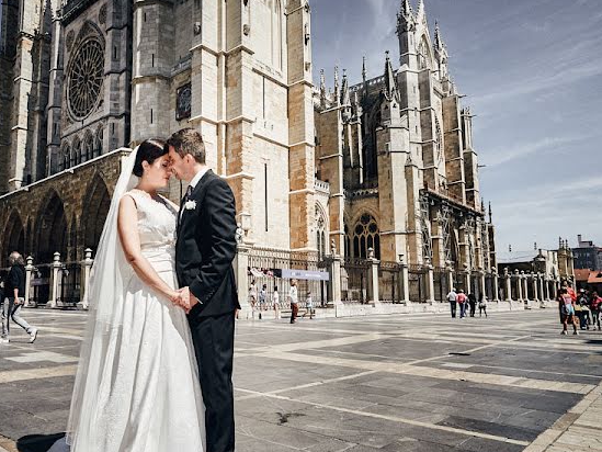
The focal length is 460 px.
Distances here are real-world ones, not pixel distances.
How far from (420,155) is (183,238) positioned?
3319 cm

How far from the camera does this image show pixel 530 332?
12.1m

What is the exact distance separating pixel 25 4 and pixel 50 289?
22.9 metres

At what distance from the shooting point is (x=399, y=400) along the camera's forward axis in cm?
398

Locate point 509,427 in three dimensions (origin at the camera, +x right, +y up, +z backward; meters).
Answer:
(1.43, -1.40, -3.30)

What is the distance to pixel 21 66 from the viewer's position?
32.3 m

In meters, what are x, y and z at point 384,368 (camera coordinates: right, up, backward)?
(1.01, -1.75, -5.73)

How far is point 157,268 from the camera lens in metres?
2.31

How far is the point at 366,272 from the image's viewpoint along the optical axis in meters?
26.7

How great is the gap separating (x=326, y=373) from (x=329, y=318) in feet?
43.2

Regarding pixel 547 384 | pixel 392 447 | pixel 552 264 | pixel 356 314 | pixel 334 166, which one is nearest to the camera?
pixel 392 447

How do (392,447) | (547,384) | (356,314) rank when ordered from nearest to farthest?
(392,447) → (547,384) → (356,314)

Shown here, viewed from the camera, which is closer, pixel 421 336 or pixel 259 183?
pixel 421 336

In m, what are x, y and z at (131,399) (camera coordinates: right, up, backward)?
(-0.82, -0.84, -2.12)

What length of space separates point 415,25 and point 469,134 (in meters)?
10.6

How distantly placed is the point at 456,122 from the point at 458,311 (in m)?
20.7

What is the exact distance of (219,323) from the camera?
2.29m

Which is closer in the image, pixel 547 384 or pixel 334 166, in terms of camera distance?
pixel 547 384

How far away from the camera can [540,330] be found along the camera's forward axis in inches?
511

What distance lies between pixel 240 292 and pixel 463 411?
44.1ft

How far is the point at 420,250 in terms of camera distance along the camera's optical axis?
28734 mm

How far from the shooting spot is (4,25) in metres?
34.2

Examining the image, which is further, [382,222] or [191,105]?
[382,222]
